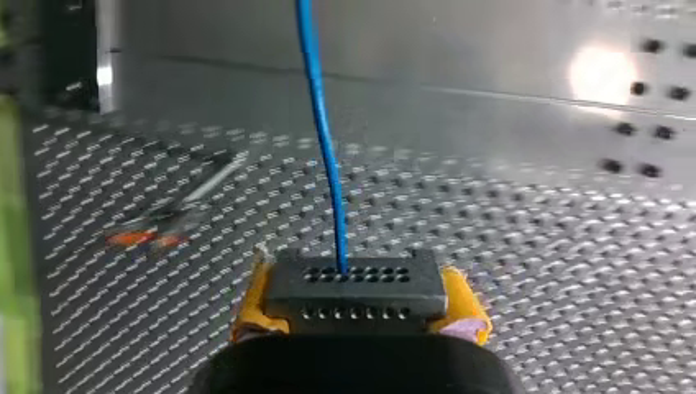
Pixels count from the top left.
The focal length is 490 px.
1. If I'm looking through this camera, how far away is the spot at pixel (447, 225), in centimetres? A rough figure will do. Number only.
42
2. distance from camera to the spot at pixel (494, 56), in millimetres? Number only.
372
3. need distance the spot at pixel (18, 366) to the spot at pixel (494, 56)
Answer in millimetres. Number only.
556
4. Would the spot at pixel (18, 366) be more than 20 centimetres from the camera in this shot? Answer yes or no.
Yes
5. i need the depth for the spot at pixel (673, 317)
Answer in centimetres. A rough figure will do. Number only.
43
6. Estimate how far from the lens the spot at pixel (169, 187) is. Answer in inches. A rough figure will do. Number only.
17
